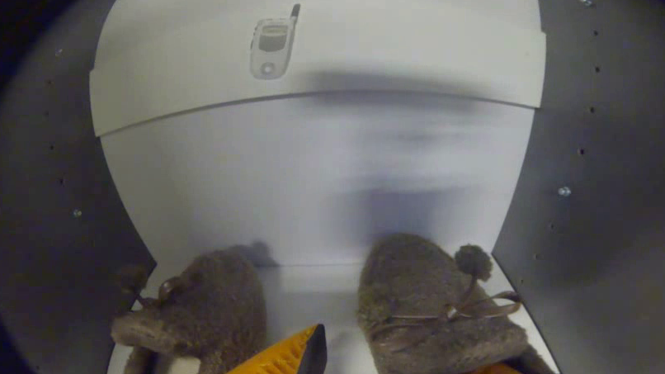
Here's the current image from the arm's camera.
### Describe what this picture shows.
A pair of fuzzy brown slippers or moccasins with laces and pom-poms sits in front of a white panel, between dark grey walls.

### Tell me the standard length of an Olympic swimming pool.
50 metres

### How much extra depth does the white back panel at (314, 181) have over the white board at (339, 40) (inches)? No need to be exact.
2in

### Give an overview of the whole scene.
The view looks into a compartment with dark grey side walls dotted with small holes and a white panel at the back. Two fuzzy brown shoes with pom-pom laces rest on the white surface at the bottom, and a picture of an old mobile phone with an antenna appears on the white surface at the top. A ridged orange gripper finger with a dark tip reaches in from the bottom edge.

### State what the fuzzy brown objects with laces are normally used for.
Wearing on the feet

